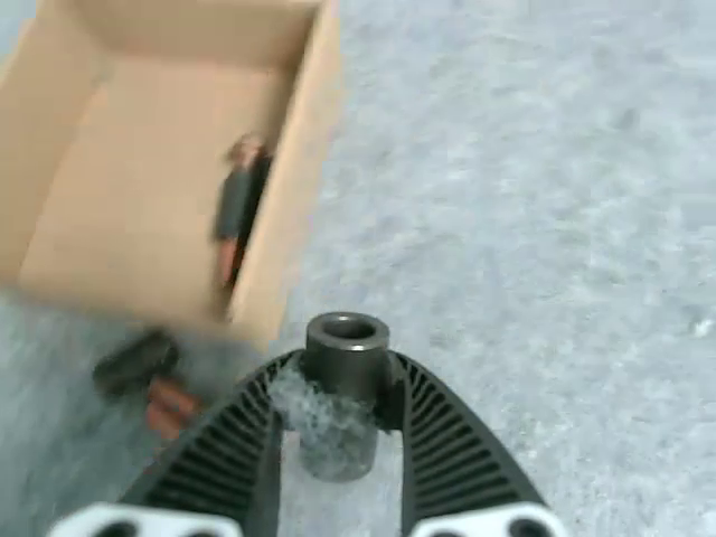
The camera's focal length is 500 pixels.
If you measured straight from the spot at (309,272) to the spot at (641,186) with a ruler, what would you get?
Estimated: 16.5 cm.

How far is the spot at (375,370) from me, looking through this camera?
11.0 cm, roughly.

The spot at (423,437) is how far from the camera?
Depth: 9.6 cm.

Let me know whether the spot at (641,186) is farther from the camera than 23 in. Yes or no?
No.

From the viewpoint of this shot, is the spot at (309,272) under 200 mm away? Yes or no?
No.

